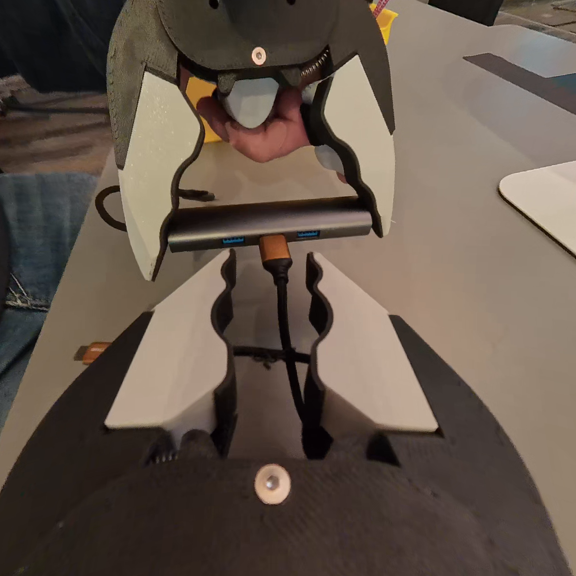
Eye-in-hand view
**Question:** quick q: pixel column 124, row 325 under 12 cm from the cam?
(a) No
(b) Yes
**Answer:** a

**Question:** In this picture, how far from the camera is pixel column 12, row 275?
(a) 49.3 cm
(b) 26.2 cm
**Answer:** b

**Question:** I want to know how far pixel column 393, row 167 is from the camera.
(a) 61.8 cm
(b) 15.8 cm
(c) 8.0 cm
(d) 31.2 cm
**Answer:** b

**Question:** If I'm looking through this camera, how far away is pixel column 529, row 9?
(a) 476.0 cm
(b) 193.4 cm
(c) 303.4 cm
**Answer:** c

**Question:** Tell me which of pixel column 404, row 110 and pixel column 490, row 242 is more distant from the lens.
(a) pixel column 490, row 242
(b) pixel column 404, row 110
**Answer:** b

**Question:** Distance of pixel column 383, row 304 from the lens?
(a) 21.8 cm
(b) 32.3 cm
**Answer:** a

